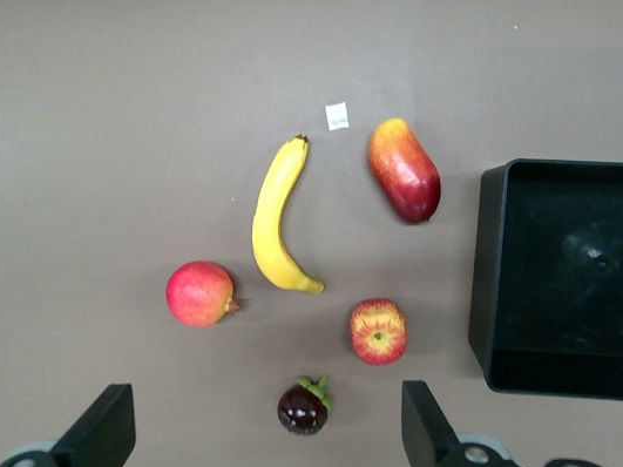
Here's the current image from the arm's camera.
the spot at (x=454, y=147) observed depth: 54.4 centimeters
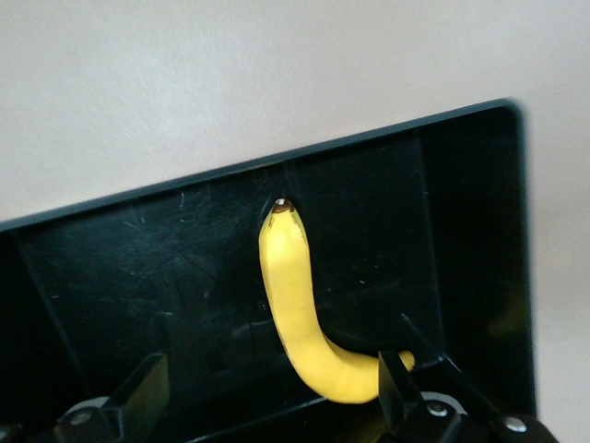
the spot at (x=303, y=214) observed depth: 27.8 centimeters
